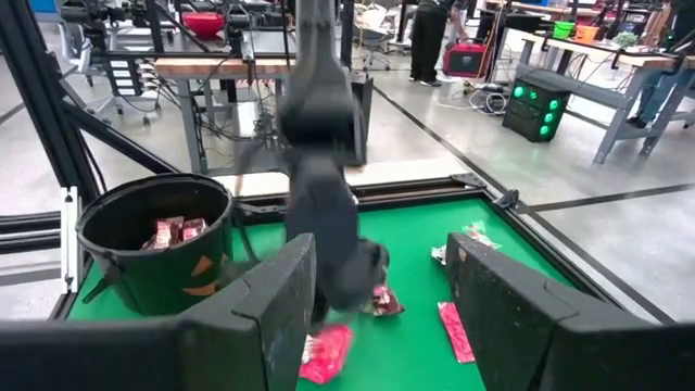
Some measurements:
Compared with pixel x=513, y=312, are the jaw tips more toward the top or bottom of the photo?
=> top
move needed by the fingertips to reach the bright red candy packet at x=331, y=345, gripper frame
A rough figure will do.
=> left: 3 cm, down: 27 cm, forward: 24 cm
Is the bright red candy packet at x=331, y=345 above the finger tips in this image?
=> no
